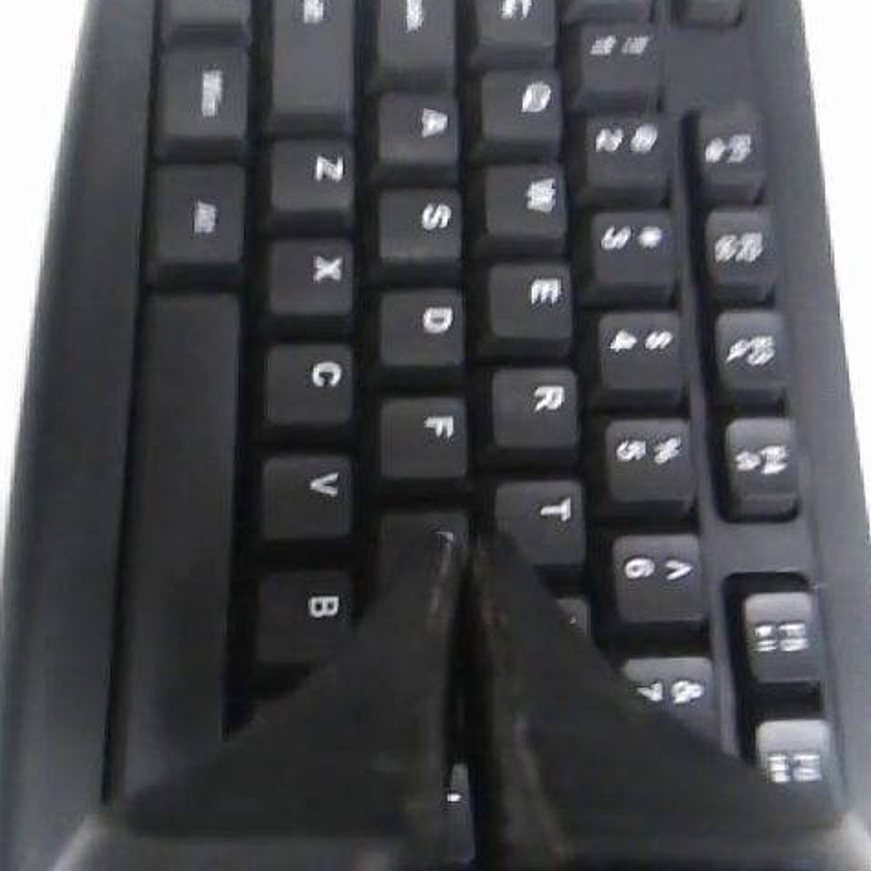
Sideways adjustment for the keyboard located at (409, 264)? -> The lateral move that lines the hand up with the keyboard located at (409, 264) is 0.8 cm left.
How far into the scene is the keyboard located at (409, 264), counting from the camera? -> Relative to the camera, the keyboard located at (409, 264) sits at a depth of 15.9 cm.
